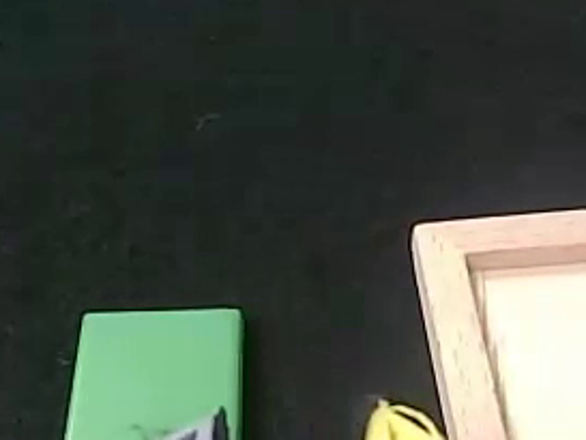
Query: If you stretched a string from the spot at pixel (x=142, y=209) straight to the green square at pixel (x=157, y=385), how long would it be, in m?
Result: They're about 0.055 meters apart.
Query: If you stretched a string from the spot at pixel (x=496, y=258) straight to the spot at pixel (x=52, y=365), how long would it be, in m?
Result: They're about 0.102 meters apart.
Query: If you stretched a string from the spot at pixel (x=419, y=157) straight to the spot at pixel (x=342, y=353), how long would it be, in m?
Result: They're about 0.060 meters apart.
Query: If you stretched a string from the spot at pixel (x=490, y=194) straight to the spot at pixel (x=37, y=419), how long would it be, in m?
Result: They're about 0.117 meters apart.
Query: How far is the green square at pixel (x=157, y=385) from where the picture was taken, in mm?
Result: 197 millimeters, roughly.
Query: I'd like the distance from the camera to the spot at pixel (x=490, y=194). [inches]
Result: 9.3 inches, roughly.
